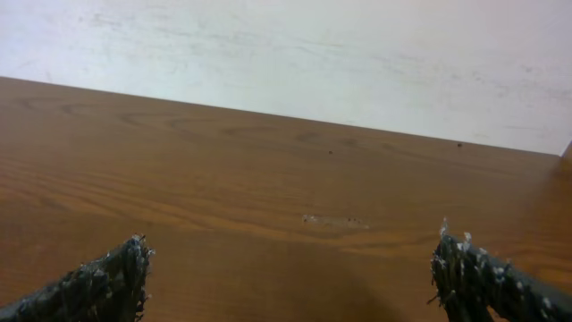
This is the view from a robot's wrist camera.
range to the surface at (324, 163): 0.468 meters
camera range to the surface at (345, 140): 0.545 meters
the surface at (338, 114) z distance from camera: 0.589 meters
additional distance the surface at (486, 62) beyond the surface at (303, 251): 0.211 meters
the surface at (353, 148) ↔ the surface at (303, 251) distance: 0.267 meters
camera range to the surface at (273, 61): 0.550 meters
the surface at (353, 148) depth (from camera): 0.524 meters
